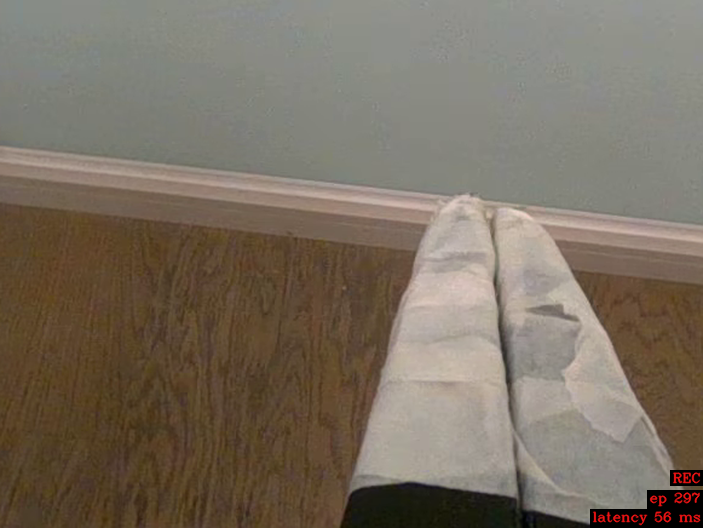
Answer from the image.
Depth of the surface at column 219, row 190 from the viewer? Approx. 72.3 cm
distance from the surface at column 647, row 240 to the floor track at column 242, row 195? Approx. 36.8 cm
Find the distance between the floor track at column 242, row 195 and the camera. Approx. 72.5 cm
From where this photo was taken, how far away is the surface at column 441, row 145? Approx. 61.3 cm
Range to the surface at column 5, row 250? Approx. 77.0 cm
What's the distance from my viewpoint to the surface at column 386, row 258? Approx. 75.1 cm
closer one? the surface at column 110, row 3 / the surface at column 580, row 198 The surface at column 110, row 3
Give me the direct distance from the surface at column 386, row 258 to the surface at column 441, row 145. Approx. 16.7 cm
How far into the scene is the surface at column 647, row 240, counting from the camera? Approx. 67.5 cm
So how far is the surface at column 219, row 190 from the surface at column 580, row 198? Approx. 32.2 cm
